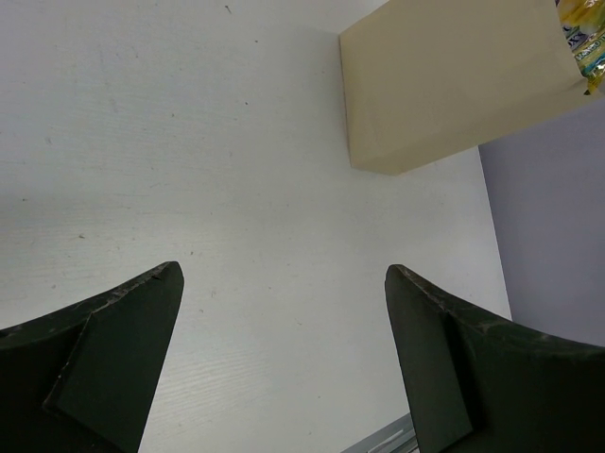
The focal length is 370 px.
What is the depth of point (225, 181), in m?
0.390
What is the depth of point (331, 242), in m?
0.471
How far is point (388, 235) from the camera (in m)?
0.543
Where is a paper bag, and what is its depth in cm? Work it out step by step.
Pixel: (446, 77)
Edge pixels: (346, 104), (560, 26)
Size in the image = sqrt((560 - 346)^2 + (104 - 26)^2) = 228 px
Real size: about 25.1 cm
Distance from the camera = focal length * real size / size in the image = 370 * 25.1 / 228 = 40.7 cm
